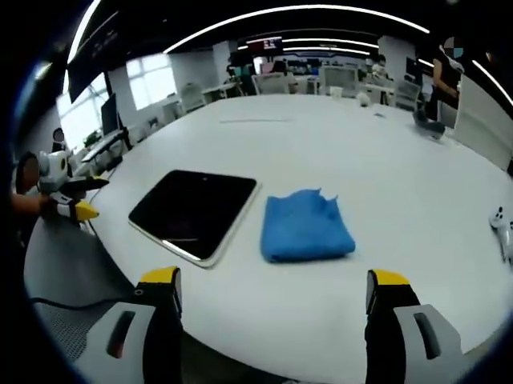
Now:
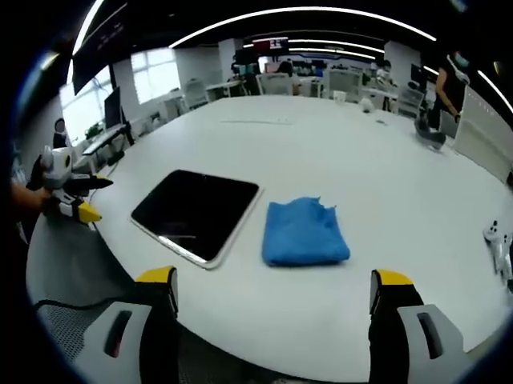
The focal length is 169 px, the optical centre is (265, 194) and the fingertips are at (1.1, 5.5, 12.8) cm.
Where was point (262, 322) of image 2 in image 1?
[263, 321]
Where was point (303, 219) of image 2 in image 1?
[304, 211]
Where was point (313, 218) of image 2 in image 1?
[315, 210]
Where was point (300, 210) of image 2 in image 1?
[300, 203]
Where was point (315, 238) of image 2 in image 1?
[317, 231]
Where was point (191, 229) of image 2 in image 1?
[189, 228]
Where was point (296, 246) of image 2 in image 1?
[298, 239]
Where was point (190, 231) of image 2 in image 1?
[188, 230]
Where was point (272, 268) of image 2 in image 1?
[272, 264]
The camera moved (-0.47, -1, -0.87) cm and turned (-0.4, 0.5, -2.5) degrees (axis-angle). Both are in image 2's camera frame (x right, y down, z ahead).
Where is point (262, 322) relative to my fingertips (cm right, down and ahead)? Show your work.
In image 1: (263, 321)
Lens distortion: too large to triangulate
Depth by eye ≈ 13.7 cm
Right of the camera ≈ -0.3 cm
Down from the camera ≈ 13.0 cm
From the fingertips = (right, down, depth) − fingertips = (-0.3, 13.0, 13.7) − (1.1, 5.5, 12.8) = (-1.4, 7.5, 0.9) cm
Between the fingers? no
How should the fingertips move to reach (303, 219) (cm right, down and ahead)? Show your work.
In image 1: (304, 211)
Lens distortion: small
Corrected for the turn = (304, 211) rotated by (0.4, -0.5, 2.5) degrees = (302, 211)
Shift in y = 211 − 219 = -8 px, too small to triangulate
Depth by eye ≈ 20.9 cm
Right of the camera = (x − centre x) × depth ÷ focal length = (303 − 265) × 20.9 ÷ 169 = 4.7 cm
Down from the camera = (y − centre y) × depth ÷ focal length = (219 − 194) × 20.9 ÷ 169 = 3.1 cm
From the fingertips = (right, down, depth) − fingertips = (4.7, 3.1, 20.9) − (1.1, 5.5, 12.8) = (3.6, -2.4, 8.1) cm
Between the fingers? no
